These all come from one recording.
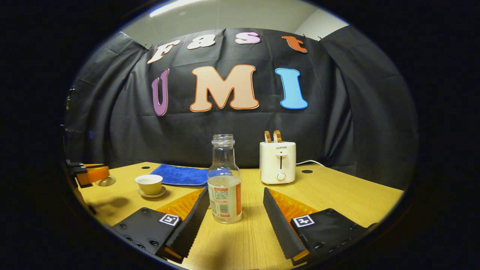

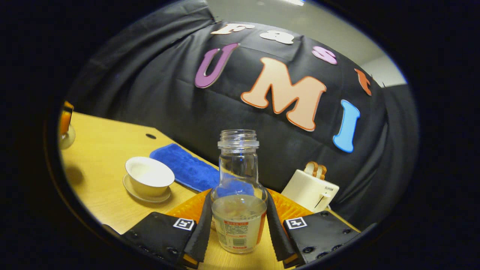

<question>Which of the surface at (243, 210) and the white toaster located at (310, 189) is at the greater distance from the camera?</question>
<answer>white toaster located at (310, 189)</answer>
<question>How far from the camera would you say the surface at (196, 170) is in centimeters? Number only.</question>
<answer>34.0</answer>
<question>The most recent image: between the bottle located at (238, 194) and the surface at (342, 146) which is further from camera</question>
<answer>surface at (342, 146)</answer>
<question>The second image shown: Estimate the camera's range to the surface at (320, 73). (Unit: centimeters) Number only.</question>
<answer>48.4</answer>
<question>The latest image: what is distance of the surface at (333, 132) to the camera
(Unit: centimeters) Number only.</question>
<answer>46.0</answer>
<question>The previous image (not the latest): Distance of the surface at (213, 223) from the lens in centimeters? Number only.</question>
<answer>18.7</answer>
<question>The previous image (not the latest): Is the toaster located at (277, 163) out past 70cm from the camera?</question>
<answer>no</answer>
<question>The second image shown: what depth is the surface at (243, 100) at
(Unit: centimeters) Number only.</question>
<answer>51.5</answer>
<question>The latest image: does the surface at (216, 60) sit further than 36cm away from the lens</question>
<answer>yes</answer>
